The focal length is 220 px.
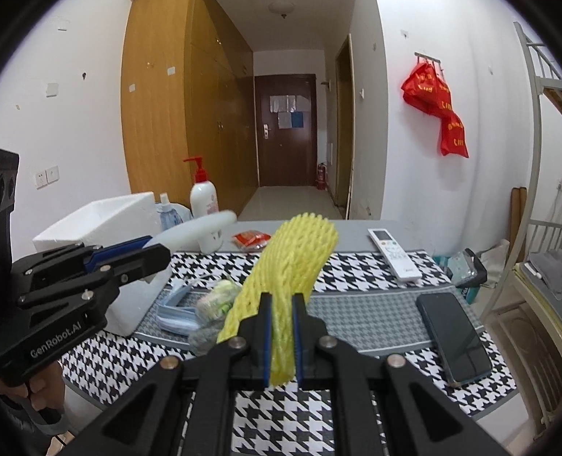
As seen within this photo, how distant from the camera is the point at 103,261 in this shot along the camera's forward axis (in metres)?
0.104

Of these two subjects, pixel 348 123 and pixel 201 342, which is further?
pixel 348 123

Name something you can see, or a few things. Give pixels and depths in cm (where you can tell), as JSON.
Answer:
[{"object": "houndstooth cloth", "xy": [354, 271], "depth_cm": 37.6}, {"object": "remote", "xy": [394, 252], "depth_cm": 38.9}, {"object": "black phone", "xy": [452, 336], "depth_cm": 20.1}, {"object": "small blue bottle", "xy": [168, 216], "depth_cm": 45.6}, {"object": "yellow foam net sleeve", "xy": [296, 249]}, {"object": "red packet", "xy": [252, 240], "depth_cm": 44.7}]

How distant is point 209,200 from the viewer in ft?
1.382

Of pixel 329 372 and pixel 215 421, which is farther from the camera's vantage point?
pixel 329 372

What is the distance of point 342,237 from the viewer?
495 mm

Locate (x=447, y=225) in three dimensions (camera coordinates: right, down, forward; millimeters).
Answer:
(1215, -38, 1300)

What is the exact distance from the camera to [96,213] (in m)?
0.324

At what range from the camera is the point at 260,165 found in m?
3.856

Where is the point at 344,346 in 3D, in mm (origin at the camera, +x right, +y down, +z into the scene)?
(24, 44, 72)

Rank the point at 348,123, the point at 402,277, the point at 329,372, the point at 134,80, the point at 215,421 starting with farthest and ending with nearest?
the point at 348,123 > the point at 134,80 > the point at 402,277 > the point at 329,372 > the point at 215,421

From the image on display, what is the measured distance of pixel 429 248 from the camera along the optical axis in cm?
138.8

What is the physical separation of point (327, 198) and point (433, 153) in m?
2.147

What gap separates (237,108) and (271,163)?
4.766 ft

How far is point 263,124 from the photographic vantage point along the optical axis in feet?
11.653

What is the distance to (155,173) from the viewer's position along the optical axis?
4.688 ft

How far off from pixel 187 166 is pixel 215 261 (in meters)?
1.210

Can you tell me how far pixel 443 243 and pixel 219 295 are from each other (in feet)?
5.607
